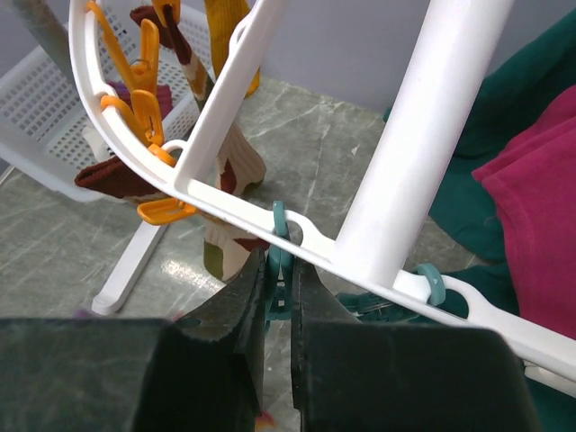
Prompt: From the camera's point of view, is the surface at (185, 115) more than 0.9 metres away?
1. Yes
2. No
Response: 2

